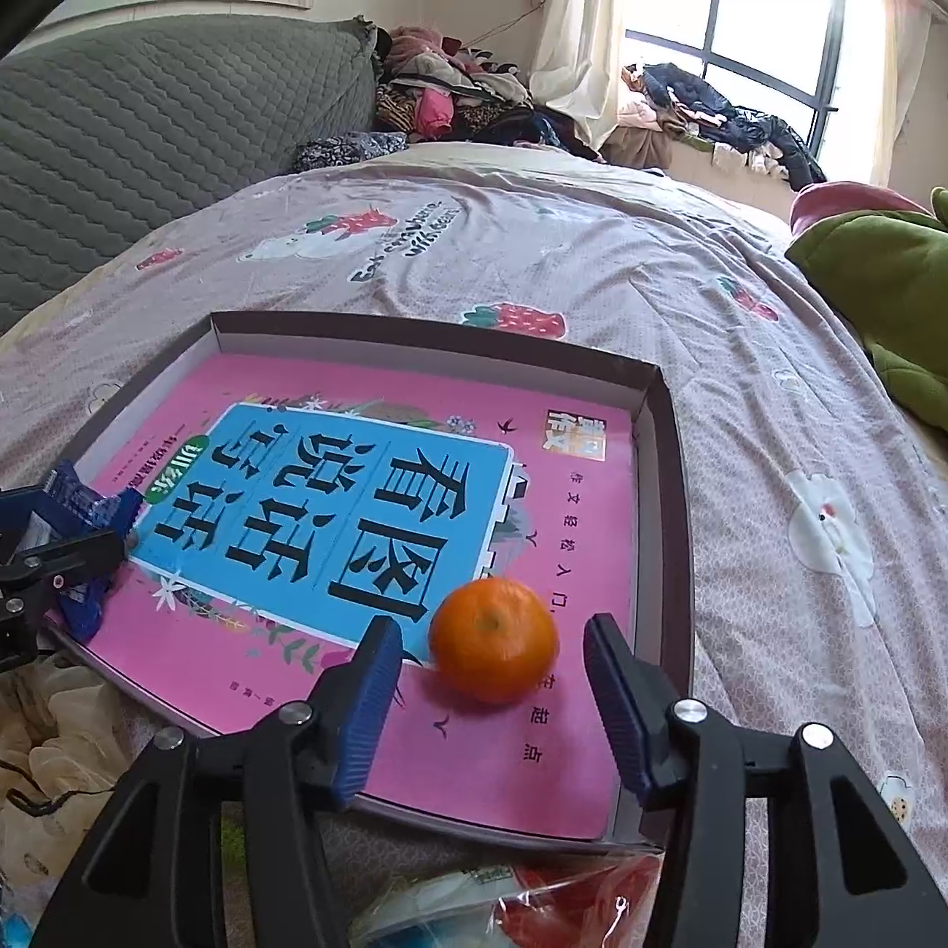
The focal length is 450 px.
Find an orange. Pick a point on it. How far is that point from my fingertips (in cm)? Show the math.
Where the fingertips would meet: at (499, 634), depth ≈ 12.9 cm
Orange: at (490, 636), depth ≈ 12.1 cm
Ahead = object depth - fingertip depth = 12.1 - 12.9 = -0.8 cm
Right of the fingertips ≈ -0.3 cm
Down from the fingertips ≈ -0.1 cm
Total distance = sqrt(ahead^2 + right^2 + down^2) = sqrt((-0.8)^2 + (-0.3)^2 + (-0.1)^2) = 0.9 cm
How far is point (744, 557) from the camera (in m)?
0.18
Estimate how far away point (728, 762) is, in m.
0.06
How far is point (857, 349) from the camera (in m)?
0.33
